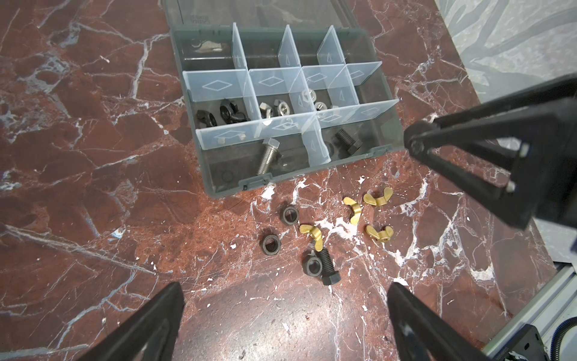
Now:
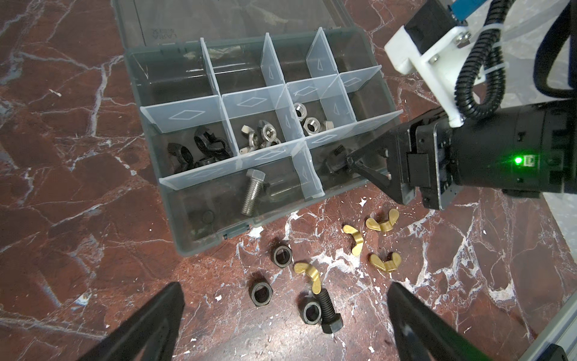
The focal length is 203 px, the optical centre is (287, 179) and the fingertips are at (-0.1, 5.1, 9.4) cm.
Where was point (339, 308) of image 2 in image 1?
[337, 268]
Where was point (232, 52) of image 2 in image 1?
[256, 40]
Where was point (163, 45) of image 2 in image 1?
[202, 26]
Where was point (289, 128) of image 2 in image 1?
[301, 107]
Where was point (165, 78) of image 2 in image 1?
[196, 57]
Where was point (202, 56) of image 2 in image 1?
[232, 38]
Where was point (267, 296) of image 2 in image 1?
[276, 247]
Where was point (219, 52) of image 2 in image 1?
[245, 38]
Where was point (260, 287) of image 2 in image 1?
[270, 240]
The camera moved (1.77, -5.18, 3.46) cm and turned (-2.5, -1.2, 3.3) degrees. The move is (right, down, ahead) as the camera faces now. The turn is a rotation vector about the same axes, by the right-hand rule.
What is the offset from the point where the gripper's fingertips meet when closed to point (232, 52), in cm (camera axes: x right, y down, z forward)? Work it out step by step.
In image 1: (256, 40)
Lens distortion: small, but non-square pixels can throw off triangulation
Depth by eye ≈ 24.6 cm
Right of the camera ≈ -6.7 cm
Down from the camera ≈ -14.5 cm
From the fingertips = (right, down, depth) − fingertips = (-6.7, -14.5, 24.6) − (-0.1, 5.1, 9.4) = (-6.6, -19.6, 15.2) cm
Between the fingers? no
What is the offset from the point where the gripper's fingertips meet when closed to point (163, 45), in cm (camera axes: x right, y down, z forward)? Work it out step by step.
In image 1: (202, 26)
Lens distortion: small
Without the rotation = (202, 26) rotated by (2.5, 1.2, -3.3) degrees = (195, 18)
Shift in x = 195 − 163 = 32 px
Pixels from centre = 195 − 287 = -92 px
Depth = (focal length × move right − pixels from centre × move ahead) ÷ shift = (203 × 1.77 − (-92) × 3.46) ÷ 32 = (359.31 − (-318.32)) ÷ 32 = 677.63 ÷ 32 = 21.2 cm
Right of the camera ≈ -13.0 cm
Down from the camera ≈ -13.1 cm
From the fingertips = (right, down, depth) − fingertips = (-13.0, -13.1, 21.2) − (-0.1, 5.1, 9.4) = (-12.9, -18.2, 11.8) cm
Between the fingers? no
